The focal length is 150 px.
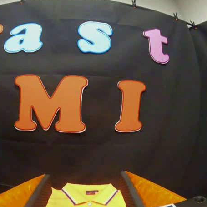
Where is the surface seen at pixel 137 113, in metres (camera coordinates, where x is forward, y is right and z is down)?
(0.801, 0.193, 0.059)

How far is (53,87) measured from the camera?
0.686 m

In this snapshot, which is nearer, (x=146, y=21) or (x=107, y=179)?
(x=107, y=179)

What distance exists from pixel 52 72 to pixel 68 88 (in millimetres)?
126

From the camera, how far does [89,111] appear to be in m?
0.732

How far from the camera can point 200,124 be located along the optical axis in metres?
0.958

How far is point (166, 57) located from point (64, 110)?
30.44 inches

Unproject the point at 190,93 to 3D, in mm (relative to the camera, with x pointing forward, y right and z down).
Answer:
(928, 635, -89)

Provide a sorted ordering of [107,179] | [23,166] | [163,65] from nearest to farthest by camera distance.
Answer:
1. [23,166]
2. [107,179]
3. [163,65]

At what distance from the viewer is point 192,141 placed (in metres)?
0.917

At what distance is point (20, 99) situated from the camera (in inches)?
25.18

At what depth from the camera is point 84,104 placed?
72.6cm

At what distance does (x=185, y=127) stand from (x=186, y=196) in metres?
0.784

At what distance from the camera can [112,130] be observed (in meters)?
0.763

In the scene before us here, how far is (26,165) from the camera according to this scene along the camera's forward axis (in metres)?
0.660

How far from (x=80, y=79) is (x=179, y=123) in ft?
2.318

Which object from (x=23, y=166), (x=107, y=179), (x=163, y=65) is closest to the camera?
(x=23, y=166)

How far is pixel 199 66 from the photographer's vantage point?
3.264 feet

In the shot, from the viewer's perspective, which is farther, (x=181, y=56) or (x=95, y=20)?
(x=181, y=56)

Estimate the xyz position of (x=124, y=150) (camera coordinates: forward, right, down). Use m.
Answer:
(0.778, 0.123, 0.301)

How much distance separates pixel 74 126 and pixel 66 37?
22.12 inches

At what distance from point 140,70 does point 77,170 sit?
74.4cm

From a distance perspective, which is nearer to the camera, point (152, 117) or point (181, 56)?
point (152, 117)
